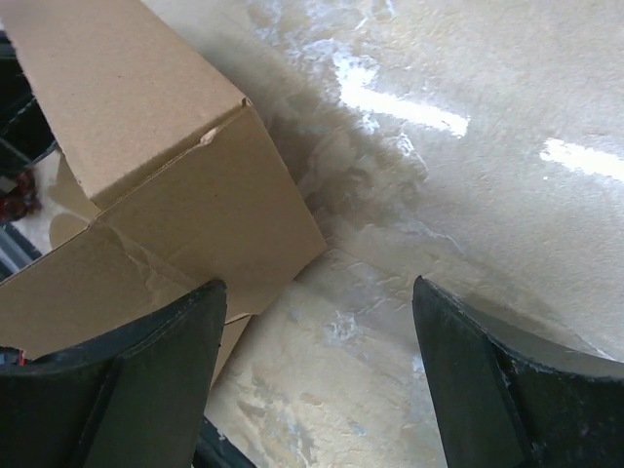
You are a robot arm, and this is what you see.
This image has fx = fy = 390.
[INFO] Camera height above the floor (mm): 174
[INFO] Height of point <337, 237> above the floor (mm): 0
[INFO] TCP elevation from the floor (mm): 51
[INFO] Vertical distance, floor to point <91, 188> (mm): 124
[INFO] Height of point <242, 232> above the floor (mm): 73
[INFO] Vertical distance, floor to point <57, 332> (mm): 115
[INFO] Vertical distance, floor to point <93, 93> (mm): 112
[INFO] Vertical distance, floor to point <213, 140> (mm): 101
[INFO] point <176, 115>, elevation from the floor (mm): 105
